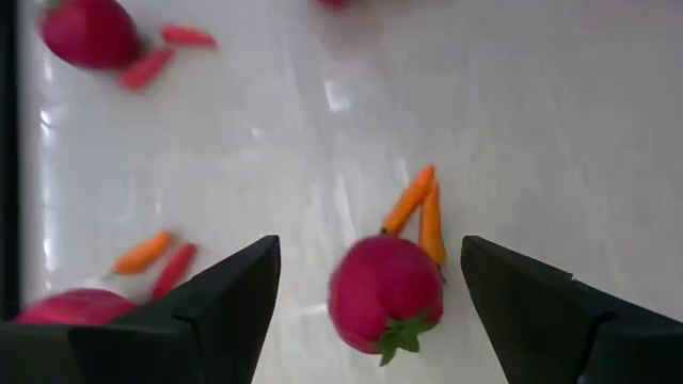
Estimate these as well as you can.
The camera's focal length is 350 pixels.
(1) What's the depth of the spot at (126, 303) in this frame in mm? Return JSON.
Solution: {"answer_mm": 237}
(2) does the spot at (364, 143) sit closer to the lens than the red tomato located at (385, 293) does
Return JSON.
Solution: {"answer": false}
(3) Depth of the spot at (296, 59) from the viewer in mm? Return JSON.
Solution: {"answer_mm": 287}
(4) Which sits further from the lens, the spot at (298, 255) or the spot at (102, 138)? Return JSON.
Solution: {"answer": "spot at (102, 138)"}
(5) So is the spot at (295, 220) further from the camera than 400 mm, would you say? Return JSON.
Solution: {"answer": false}
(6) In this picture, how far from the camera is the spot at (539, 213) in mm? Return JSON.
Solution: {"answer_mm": 226}
